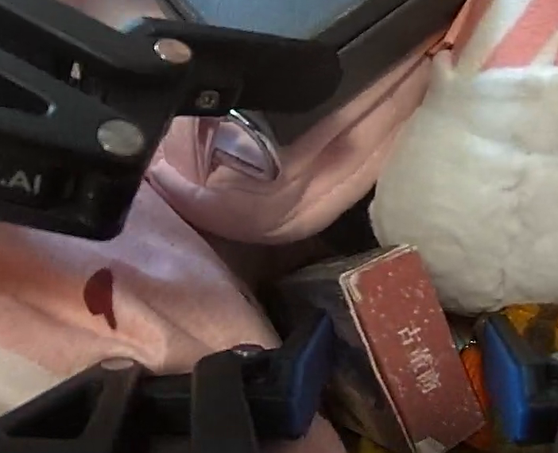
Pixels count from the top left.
- the small red booklet camera depth (cm): 12.4
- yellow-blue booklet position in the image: Can't see any yellow-blue booklet.
- point (295, 101) range from camera (cm): 11.7
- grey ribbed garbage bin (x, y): No grey ribbed garbage bin visible.
